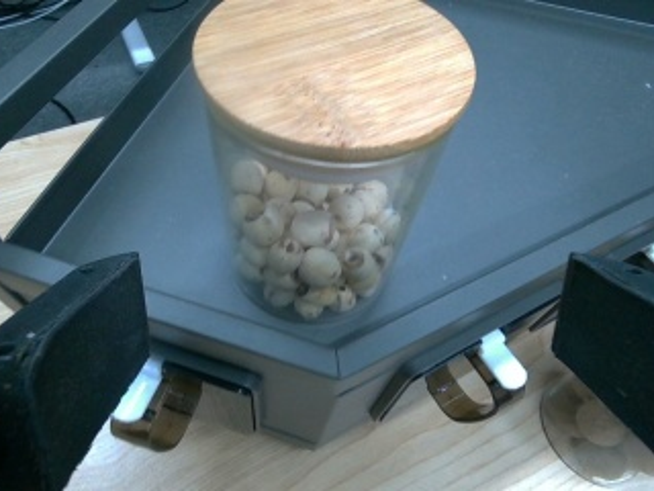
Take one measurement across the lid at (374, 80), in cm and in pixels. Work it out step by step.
Actual span ~ 6.6 cm
Opposite edges: (201, 80), (473, 80)
Span in pixels = 473 - 201 = 272 px
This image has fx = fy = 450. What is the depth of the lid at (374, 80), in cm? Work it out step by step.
Depth = focal length * actual span / span in pixels = 450 * 6.6 / 272 = 10.9 cm
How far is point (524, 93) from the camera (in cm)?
23.6
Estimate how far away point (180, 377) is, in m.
0.154
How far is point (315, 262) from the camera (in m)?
0.126
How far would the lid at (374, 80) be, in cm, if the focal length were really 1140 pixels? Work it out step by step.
Depth = focal length * actual span / span in pixels = 1140 * 6.6 / 272 = 27.7 cm
